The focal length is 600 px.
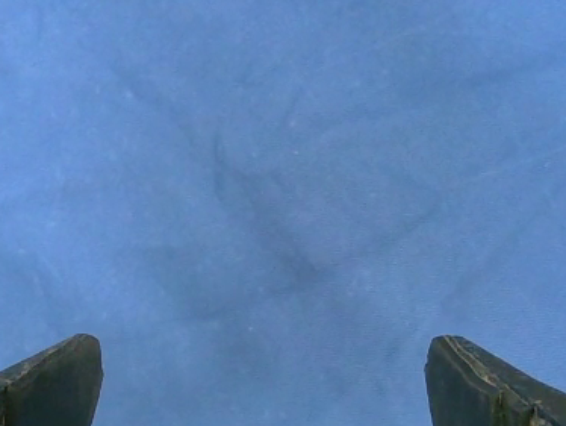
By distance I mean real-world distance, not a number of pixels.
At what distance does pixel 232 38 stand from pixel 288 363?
13.9cm

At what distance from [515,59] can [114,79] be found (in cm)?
17.0

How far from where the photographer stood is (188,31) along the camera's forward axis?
0.849 feet

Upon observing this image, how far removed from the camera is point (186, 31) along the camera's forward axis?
0.849 ft

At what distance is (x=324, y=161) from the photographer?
257 mm

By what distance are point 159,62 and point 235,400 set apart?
0.15 metres

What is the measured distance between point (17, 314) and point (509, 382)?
0.712 feet

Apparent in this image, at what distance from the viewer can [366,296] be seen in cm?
25.4

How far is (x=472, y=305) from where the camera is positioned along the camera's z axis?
9.99 inches

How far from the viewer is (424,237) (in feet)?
0.84

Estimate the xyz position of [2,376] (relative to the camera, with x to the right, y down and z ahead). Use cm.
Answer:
(-5.2, 3.0, 10.8)

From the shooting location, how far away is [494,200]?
0.840 feet

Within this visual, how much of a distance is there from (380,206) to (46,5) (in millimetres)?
163

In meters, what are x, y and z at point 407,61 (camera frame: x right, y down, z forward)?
(0.053, -0.064, 0.259)

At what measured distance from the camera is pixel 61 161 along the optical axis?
25.6 cm

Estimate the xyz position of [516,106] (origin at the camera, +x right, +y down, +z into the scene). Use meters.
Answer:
(0.100, -0.045, 0.258)

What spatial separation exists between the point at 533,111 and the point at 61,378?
0.722 feet

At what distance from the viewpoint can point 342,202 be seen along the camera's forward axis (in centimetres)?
25.6
